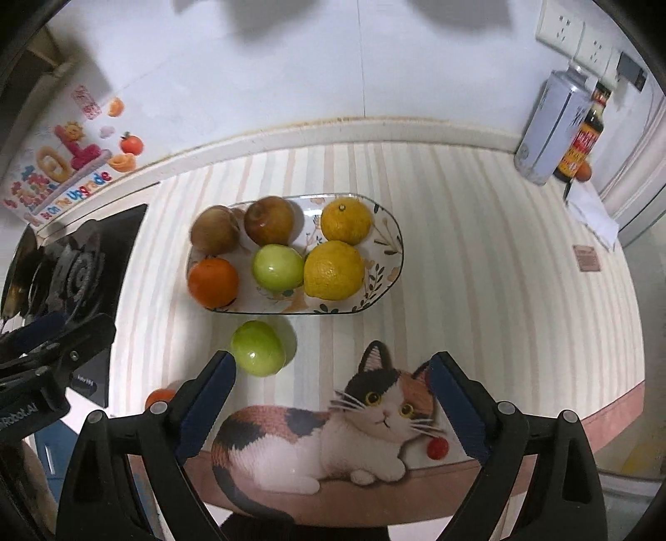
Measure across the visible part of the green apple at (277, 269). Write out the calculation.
Real size ~ 5.2 cm
Edge pixels: (276, 292), (279, 245)
Size in the image = sqrt((279 - 276)**2 + (292 - 245)**2) = 47 px
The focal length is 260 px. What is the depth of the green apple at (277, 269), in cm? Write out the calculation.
Depth = focal length * real size / size in the image = 260 * 5.2 / 47 = 28.8 cm
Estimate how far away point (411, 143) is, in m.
0.387
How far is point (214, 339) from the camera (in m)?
0.301
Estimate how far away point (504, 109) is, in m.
0.291
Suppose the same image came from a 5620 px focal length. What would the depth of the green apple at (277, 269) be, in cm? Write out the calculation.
Depth = focal length * real size / size in the image = 5620 * 5.2 / 47 = 621.8 cm
